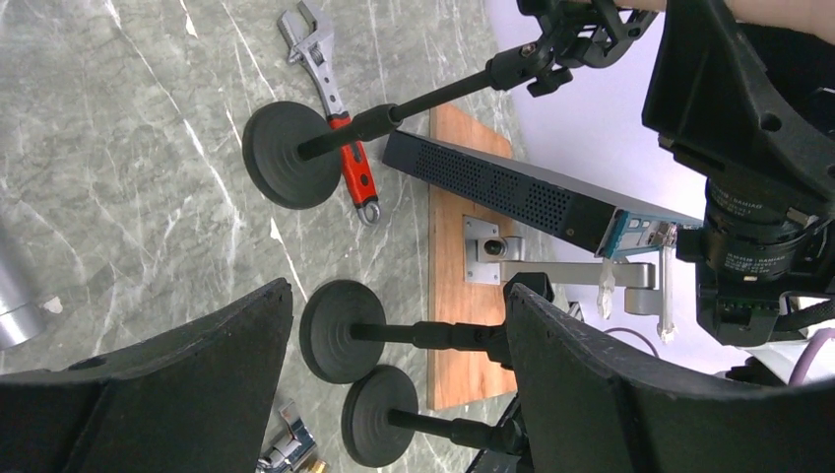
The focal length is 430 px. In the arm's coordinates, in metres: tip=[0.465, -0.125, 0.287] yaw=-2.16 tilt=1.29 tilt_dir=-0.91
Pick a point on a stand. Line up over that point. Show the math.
Stand: pixel (285, 155)
Spot straight below the gripper: (148, 320)
Offset right in the image ≈ 0.086 m
Offset up in the image ≈ 0.162 m
Image right, in the arm's axes = (cos(yaw), sin(yaw)) = (cos(-2.16), sin(-2.16)) = (-0.556, -0.831)
Image up, in the arm's axes = (-sin(yaw), cos(yaw)) = (0.831, -0.556)
Move = offset right · image right + offset up · image up = 0.086 · (-0.556, -0.831) + 0.162 · (0.831, -0.556) = (0.087, -0.162) m
Target = tip + move = (0.465, -0.125) + (0.087, -0.162) = (0.552, -0.287) m
Distance to move = √(0.087² + (-0.162)²) = 0.184 m
Lined up to begin with (within 0.02 m)? 0.184 ≥ 0.02, so no
